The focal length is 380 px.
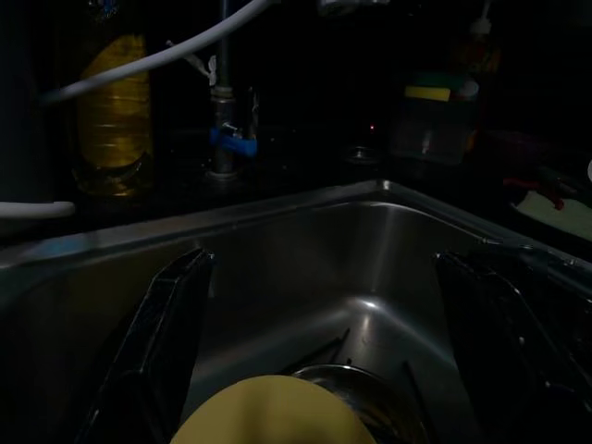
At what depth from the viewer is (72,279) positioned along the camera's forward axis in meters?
0.320

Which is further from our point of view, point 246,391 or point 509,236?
point 509,236

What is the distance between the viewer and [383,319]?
0.545 metres

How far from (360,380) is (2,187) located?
37.6 cm

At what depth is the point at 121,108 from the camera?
36.1cm

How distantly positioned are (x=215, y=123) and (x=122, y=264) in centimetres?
17.6

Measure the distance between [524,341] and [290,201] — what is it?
406 millimetres

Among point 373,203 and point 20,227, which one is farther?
point 373,203

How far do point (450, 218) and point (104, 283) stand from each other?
0.412 metres

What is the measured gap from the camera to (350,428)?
283mm

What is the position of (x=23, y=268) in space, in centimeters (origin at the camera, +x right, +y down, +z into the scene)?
(-22.4, 4.0, 30.4)

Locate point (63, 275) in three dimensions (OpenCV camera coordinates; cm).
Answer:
(-19.9, 4.7, 31.5)

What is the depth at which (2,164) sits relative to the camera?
274 millimetres

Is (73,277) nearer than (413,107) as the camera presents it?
Yes

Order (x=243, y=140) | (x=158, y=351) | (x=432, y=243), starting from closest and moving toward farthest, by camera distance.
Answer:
(x=158, y=351), (x=243, y=140), (x=432, y=243)

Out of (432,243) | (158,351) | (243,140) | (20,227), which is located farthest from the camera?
(432,243)

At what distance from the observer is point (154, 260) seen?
0.366 meters

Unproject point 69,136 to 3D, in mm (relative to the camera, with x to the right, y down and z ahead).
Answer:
(-214, -78, 350)

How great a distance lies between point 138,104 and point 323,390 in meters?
0.314

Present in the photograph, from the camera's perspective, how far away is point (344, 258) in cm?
53.4

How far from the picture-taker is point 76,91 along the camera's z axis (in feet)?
1.053

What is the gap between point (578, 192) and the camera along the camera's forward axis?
51.0cm

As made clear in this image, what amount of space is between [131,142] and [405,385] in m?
0.426
